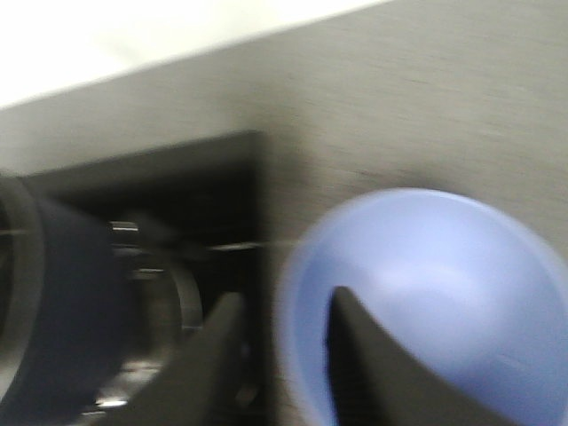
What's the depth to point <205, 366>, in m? 0.077 m
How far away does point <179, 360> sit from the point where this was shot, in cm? 8.0 cm
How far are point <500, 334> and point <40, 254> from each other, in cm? 26.0 cm
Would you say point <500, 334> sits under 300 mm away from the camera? yes
